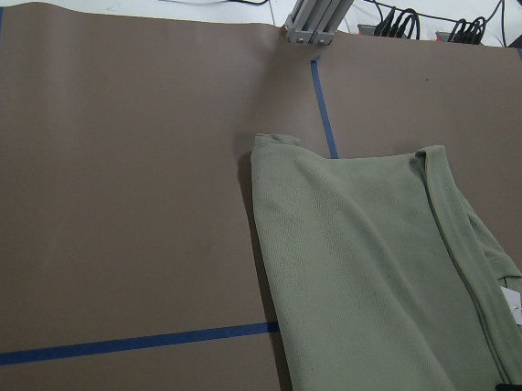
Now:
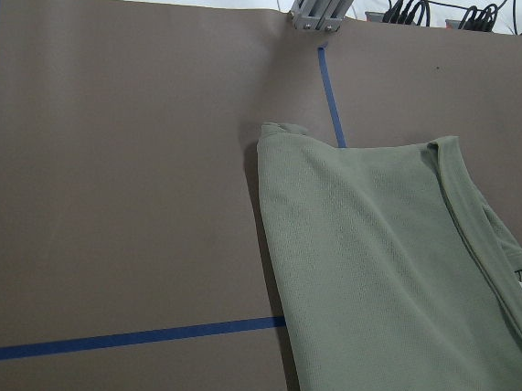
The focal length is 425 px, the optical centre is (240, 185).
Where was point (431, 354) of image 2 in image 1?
[419, 358]
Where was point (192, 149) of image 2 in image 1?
[188, 160]
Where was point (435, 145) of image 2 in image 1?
[423, 154]
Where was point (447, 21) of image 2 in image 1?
[437, 33]
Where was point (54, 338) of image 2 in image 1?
[55, 343]
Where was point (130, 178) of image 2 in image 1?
[128, 188]
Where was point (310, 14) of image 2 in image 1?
[303, 28]
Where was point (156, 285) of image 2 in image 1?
[154, 292]
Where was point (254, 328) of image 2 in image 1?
[248, 333]
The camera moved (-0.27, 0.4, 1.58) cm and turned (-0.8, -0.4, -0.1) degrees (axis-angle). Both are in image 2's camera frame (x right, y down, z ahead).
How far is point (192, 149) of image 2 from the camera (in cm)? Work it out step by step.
In image 1: (188, 160)
Lens distortion: small
With the camera's turn undone = (188, 160) rotated by (0.8, 0.4, 0.1) degrees = (191, 154)
Disparity in y = 154 - 149 = 5 px, too small to triangulate
Depth by eye: about 47.1 cm
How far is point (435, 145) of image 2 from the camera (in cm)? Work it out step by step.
In image 1: (423, 154)
Lens distortion: small
With the camera's turn undone = (423, 154) rotated by (0.8, 0.4, 0.1) degrees = (427, 148)
Disparity in x = 427 - 435 = -8 px, too small to triangulate
Depth by eye: about 55.5 cm
